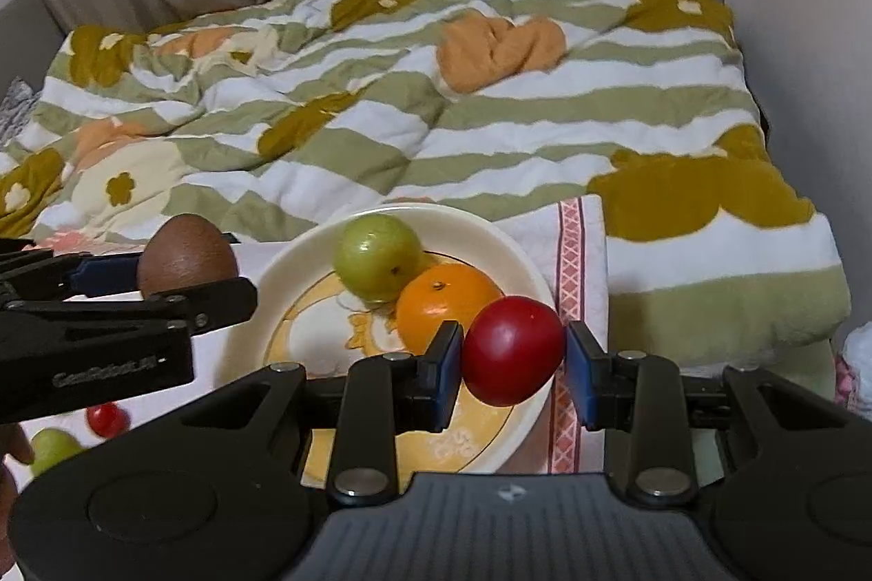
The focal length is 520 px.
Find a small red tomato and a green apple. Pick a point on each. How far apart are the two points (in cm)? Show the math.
Small red tomato: pixel (512, 352), depth ≈ 13.0 cm
Green apple: pixel (378, 255), depth ≈ 28.8 cm
Difference in the image plane ≈ 7.7 cm
Depth difference = 28.8 - 13.0 = 15.8 cm
Total distance = sqrt(difference in the image plane^2 + depth difference^2) = sqrt(7.7^2 + 15.8^2) = 17.6 cm
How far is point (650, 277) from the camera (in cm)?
43.5
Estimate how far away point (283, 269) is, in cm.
31.2
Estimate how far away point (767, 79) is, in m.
0.95
